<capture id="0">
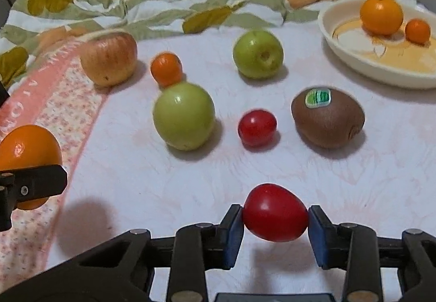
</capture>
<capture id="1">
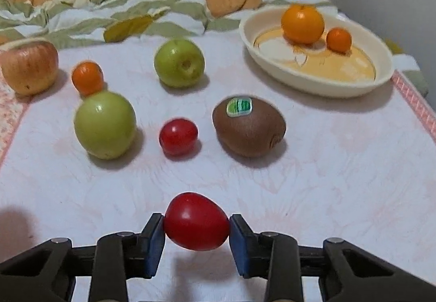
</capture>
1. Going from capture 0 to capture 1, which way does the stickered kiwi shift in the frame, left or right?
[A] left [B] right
A
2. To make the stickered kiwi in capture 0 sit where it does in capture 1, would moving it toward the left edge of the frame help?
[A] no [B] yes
B
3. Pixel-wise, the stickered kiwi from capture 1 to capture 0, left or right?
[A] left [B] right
B
